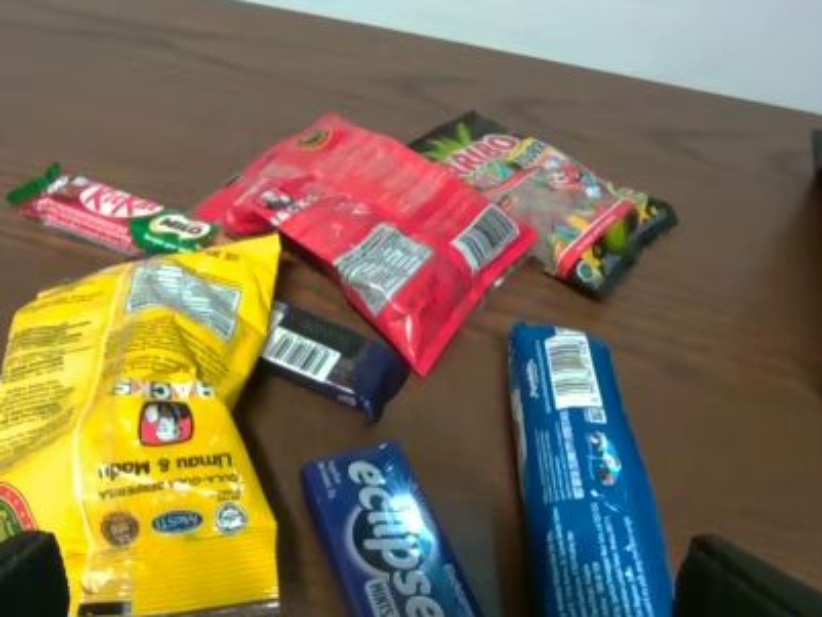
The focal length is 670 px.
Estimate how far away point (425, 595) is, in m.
0.209
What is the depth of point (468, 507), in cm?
25.9
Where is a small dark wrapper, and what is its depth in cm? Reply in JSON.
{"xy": [316, 353], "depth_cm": 28.0}
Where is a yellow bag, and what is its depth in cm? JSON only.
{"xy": [107, 464], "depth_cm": 20.3}
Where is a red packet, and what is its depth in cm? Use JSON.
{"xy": [417, 242], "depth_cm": 31.2}
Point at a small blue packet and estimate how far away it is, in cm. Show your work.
Pixel: (599, 568)
Edge pixels: (526, 522), (654, 505)
Apparent size = √((654 − 526)² + (522 − 505)²) = 129 px
Actual size ≈ 4.3 cm
Distance = focal length × actual size / apparent size = 670 × 4.3 / 129 = 22.3 cm
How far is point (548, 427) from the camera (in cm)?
24.5
